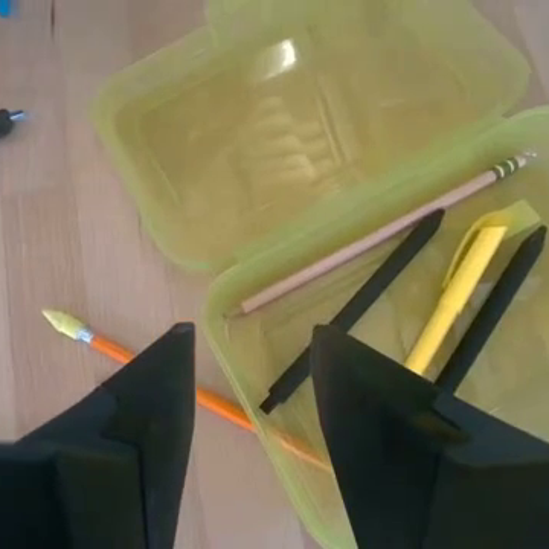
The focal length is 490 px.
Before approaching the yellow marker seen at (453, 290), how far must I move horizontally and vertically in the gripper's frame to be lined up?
11.3 cm right, 3.9 cm down
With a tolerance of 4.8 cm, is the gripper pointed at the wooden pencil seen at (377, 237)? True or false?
False
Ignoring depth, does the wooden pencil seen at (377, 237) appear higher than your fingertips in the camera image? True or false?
True
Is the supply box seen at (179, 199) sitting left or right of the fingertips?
Left
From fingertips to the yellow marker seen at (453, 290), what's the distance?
Around 17.8 cm
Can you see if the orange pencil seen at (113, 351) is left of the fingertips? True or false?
True
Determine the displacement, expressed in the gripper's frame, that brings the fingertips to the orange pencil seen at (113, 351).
6.1 cm left, 7.5 cm down, 13.4 cm forward
